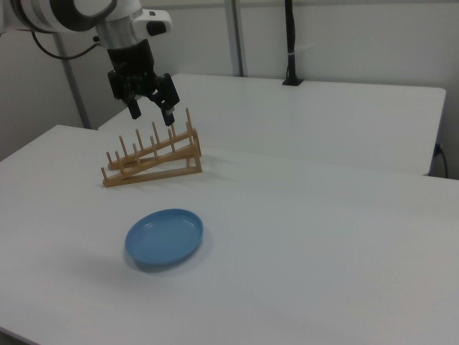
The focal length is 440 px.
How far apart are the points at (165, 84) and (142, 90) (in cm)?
5.3
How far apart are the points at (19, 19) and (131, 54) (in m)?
0.18
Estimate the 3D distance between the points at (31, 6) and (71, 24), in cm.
6.6
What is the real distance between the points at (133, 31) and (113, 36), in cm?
3.5
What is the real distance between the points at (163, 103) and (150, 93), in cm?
3.0
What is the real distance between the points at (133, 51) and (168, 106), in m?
0.12
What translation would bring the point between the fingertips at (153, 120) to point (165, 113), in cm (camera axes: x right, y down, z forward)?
3.0, -0.8, -4.7
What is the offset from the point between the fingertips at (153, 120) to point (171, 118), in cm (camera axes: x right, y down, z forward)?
4.0, 0.2, -4.1
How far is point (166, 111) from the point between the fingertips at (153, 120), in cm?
6.1
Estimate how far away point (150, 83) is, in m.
0.80
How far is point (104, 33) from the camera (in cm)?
73.6
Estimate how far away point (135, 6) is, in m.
0.73
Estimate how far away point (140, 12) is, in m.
0.75
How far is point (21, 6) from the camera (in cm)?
65.9
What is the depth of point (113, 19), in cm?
72.2
